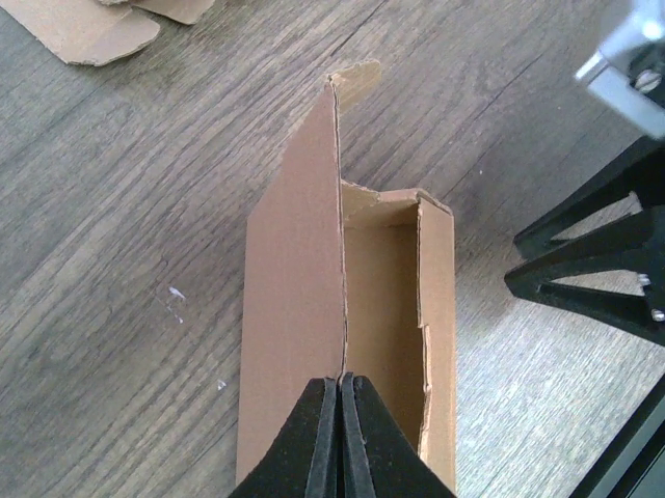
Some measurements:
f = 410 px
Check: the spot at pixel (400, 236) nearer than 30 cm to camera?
Yes.
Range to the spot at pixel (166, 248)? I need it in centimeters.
26.0 cm.
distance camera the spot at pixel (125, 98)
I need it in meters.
0.273 m.
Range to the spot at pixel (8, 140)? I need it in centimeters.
26.7 cm.
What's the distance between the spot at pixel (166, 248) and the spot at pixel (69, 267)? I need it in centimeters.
6.3 cm.
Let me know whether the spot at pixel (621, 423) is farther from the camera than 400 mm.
No.
